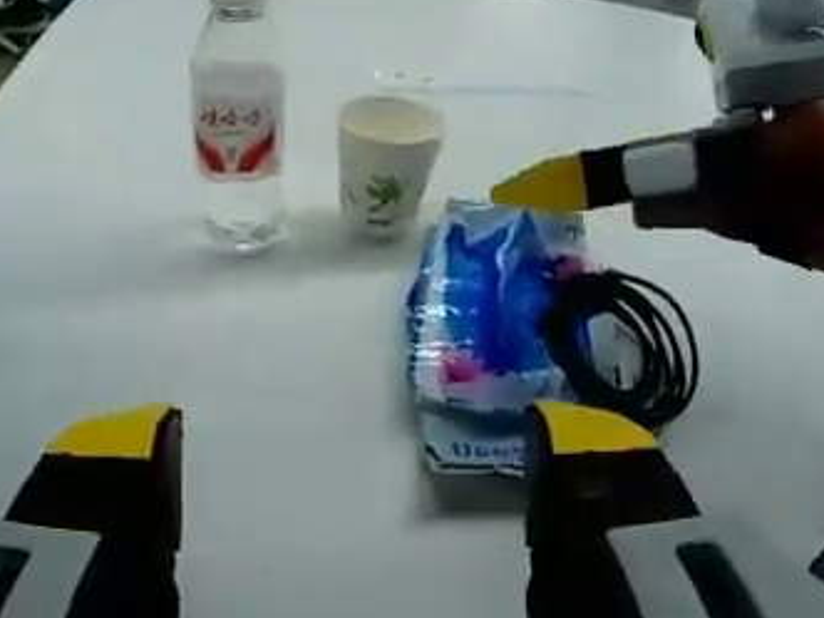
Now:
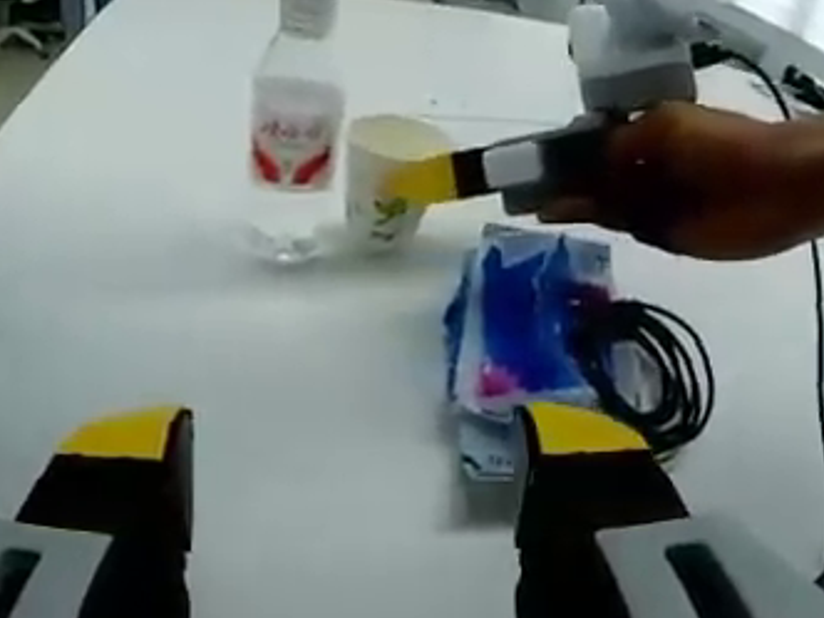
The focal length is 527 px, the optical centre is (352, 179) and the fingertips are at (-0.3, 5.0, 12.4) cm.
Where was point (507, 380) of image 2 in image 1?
[472, 365]
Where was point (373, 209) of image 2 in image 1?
[366, 195]
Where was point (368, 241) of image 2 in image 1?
[362, 229]
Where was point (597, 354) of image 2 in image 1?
[571, 330]
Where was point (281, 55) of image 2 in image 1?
[216, 41]
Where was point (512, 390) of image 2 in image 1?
[478, 376]
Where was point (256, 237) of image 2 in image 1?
[213, 228]
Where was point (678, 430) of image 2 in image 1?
[664, 405]
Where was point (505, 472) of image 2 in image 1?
[475, 464]
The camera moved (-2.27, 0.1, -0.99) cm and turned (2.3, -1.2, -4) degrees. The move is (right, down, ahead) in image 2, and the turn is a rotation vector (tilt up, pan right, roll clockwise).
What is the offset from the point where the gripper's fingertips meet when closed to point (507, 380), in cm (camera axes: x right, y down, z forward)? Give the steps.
Match in image 1: (472, 365)
Lens distortion: too large to triangulate
Estimated depth ≈ 25.6 cm
Right of the camera ≈ 8.2 cm
Down from the camera ≈ 10.7 cm
Offset = (right, down, depth) - fingertips = (8.2, 10.7, 25.6) - (-0.3, 5.0, 12.4) = (8.5, 5.7, 13.2) cm
Would the fingertips close on that exact spot? no
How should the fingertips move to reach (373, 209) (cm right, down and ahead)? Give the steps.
Match in image 1: (366, 195)
Lens distortion: small
Without the rotation = (366, 195) rotated by (-2.3, 1.2, 4) degrees = (375, 218)
Shift in y = 218 - 209 = 9 px, too small to triangulate
Estimated depth ≈ 35.2 cm
Right of the camera = (x - centre x) * depth / focal length = (373 - 352) * 35.2 / 527 = 1.4 cm
Down from the camera = (y - centre y) * depth / focal length = (209 - 179) * 35.2 / 527 = 2.0 cm
Offset = (right, down, depth) - fingertips = (1.4, 2.0, 35.2) - (-0.3, 5.0, 12.4) = (1.7, -3.0, 22.8) cm
Would the fingertips close on that exact spot? no
